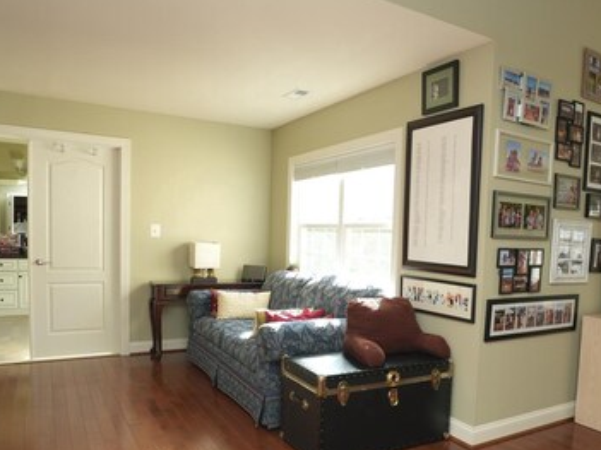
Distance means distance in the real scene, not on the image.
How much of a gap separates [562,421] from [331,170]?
109 inches

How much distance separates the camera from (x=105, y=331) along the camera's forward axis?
5240 mm

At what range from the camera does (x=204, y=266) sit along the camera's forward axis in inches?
208

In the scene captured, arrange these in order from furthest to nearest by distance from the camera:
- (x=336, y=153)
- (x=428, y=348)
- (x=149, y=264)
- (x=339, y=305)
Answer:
(x=149, y=264) → (x=336, y=153) → (x=339, y=305) → (x=428, y=348)

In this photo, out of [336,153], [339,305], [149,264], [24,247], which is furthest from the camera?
[24,247]

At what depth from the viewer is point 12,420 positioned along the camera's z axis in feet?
11.4

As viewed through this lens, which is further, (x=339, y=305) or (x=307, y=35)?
(x=339, y=305)

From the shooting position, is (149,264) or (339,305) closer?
(339,305)

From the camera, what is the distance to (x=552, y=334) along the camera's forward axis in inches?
128

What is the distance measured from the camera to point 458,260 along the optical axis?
10.1 feet

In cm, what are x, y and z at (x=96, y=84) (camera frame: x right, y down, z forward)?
(-159, -110, 455)

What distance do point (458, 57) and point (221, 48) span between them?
1.50 m

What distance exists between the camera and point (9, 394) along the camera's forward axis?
4.03 metres

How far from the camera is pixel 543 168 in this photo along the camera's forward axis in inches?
124

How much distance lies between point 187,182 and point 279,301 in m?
1.73

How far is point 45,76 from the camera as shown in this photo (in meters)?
4.39

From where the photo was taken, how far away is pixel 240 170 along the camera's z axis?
19.0 feet

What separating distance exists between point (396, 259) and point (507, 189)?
3.21 feet

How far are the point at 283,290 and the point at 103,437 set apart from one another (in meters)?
1.94

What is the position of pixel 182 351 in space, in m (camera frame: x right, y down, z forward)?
(-1.19, 1.32, 5.42)

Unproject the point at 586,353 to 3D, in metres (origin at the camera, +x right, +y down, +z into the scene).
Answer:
(2.00, 0.89, 3.28)

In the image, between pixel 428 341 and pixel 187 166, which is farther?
pixel 187 166

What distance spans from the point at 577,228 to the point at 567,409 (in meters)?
1.30
